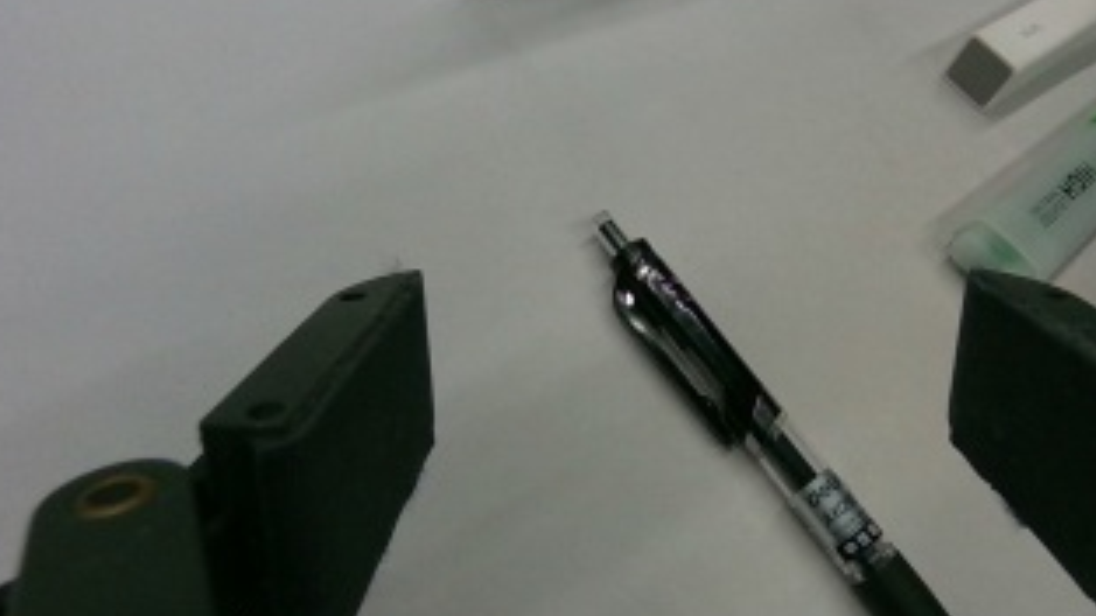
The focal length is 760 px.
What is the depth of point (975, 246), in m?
0.199
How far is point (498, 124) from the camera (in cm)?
19.8
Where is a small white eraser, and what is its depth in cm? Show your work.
Location: (1083, 8)
Opposite edges: (1032, 2), (1063, 53)
Size in pixels = √((1063 - 1032)² + (53 - 2)²) = 60 px
True size ≈ 2.0 cm
Distance from the camera = focal length · true size / size in pixels = 760 · 2.0 / 60 = 25.3 cm
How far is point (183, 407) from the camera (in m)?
0.142
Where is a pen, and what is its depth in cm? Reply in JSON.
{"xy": [656, 306], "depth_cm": 17.1}
